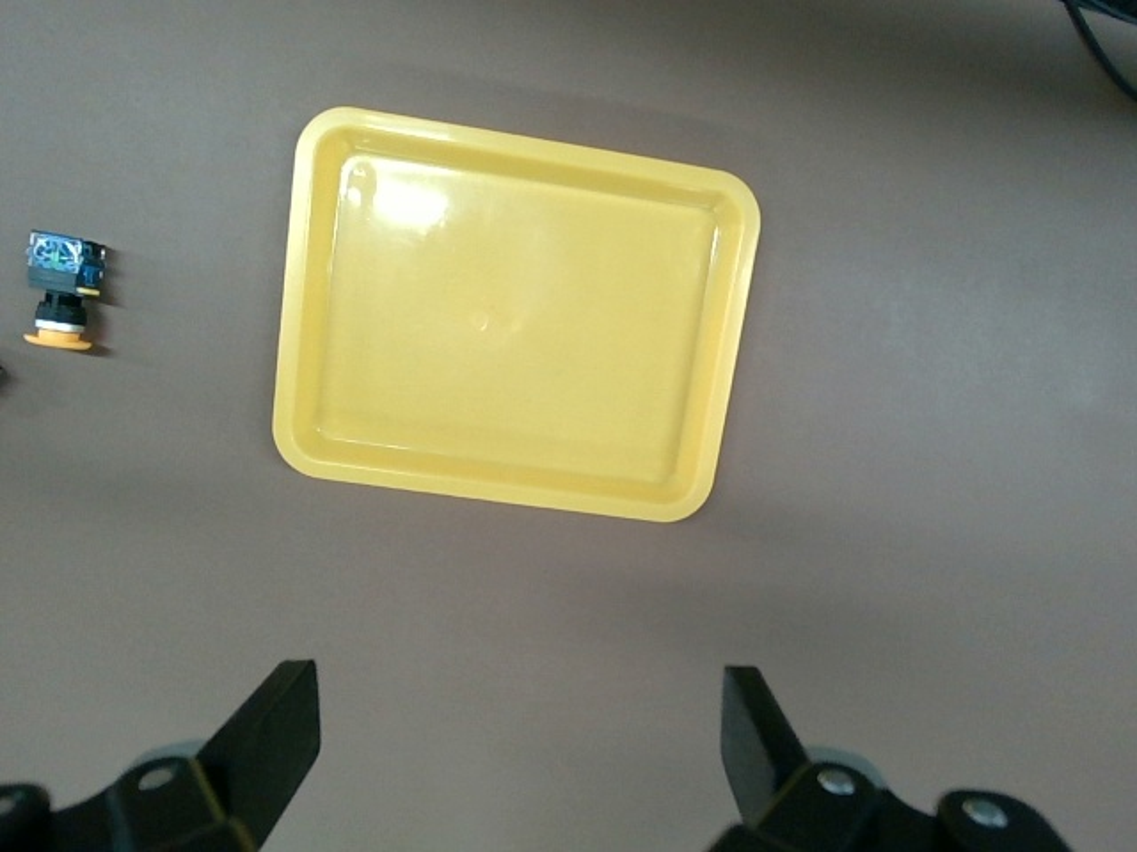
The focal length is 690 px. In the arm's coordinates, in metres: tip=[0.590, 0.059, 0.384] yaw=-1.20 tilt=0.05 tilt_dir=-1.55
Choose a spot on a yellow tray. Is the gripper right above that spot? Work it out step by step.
Yellow tray: pixel (514, 311)
Where the gripper would land: (529, 439)
Offset right in the picture ≈ -0.009 m
Offset up in the picture ≈ 0.100 m
Picture right, in the arm's axes = (cos(yaw), sin(yaw)) = (cos(-1.20), sin(-1.20)) = (0.362, -0.932)
Picture up, in the arm's axes = (-sin(yaw), cos(yaw)) = (0.932, 0.362)
Move = offset right * picture right + offset up * picture up = -0.009 * (0.362, -0.932) + 0.100 * (0.932, 0.362) = (0.090, 0.045) m
Target = tip + move = (0.590, 0.059) + (0.090, 0.045) = (0.680, 0.104) m
Length of the move = sqrt(0.090^2 + 0.045^2) = 0.101 m
Lined up (within 0.02 m)? 0.101 >= 0.02, so no
